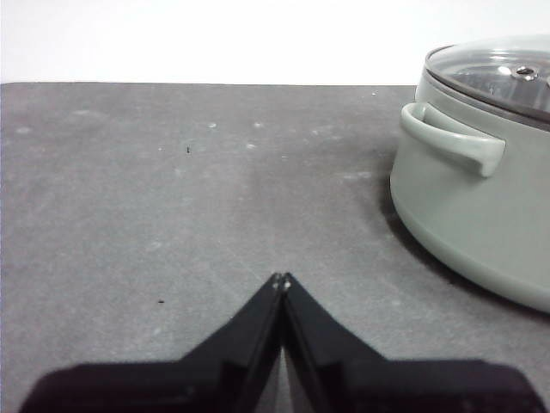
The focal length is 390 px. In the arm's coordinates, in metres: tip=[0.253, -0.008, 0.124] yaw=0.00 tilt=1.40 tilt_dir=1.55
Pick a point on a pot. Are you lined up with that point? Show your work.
Pot: at (481, 207)
Going straight down, the gripper lands: below the picture
Offset right in the picture ≈ 0.132 m
Offset up in the picture ≈ 0.115 m
Picture right, in the arm's axes = (cos(yaw), sin(yaw)) = (cos(0.00), sin(0.00)) = (1.000, 0.000)
Picture up, in the arm's axes = (-sin(yaw), cos(yaw)) = (0.000, 1.000)
Move = offset right × picture right + offset up × picture up = 0.132 × (1.000, 0.000) + 0.115 × (0.000, 1.000) = (0.132, 0.115) m
New position = tip + move = (0.253, -0.008) + (0.132, 0.115) = (0.385, 0.107) m
Distance to move = √(0.132² + 0.115²) = 0.175 m
Lined up (within 0.02 m)? 0.175 ≥ 0.02, so no
